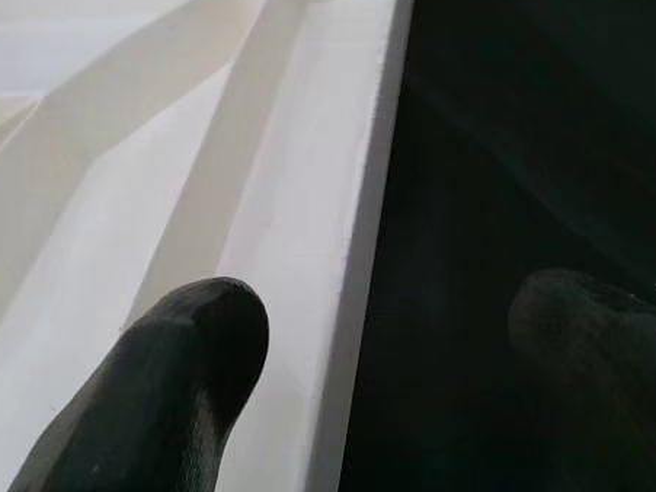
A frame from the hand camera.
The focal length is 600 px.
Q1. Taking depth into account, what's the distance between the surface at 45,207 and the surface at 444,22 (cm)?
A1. 16.5

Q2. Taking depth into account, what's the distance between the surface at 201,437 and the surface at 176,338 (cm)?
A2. 1.2

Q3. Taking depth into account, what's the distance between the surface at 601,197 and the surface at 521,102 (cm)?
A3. 4.9

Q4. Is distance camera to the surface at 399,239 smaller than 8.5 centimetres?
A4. No.

